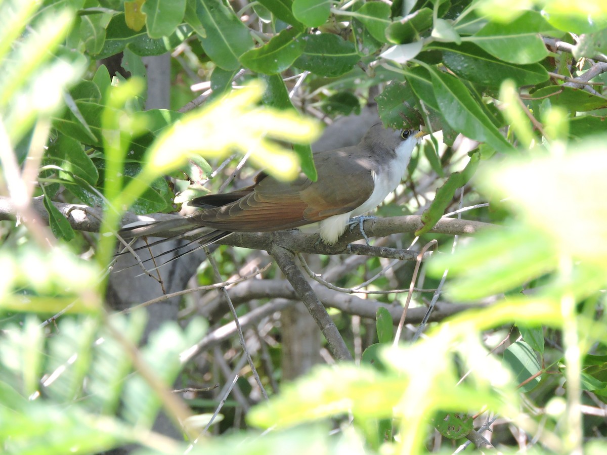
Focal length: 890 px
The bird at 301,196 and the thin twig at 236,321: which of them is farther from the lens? The bird.
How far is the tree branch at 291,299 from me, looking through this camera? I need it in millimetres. 796 mm.
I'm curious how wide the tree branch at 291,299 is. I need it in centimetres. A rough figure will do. 2 cm.
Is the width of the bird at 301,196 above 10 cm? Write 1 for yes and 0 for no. 0
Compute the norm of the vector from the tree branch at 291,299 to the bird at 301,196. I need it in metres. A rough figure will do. 0.10 m.
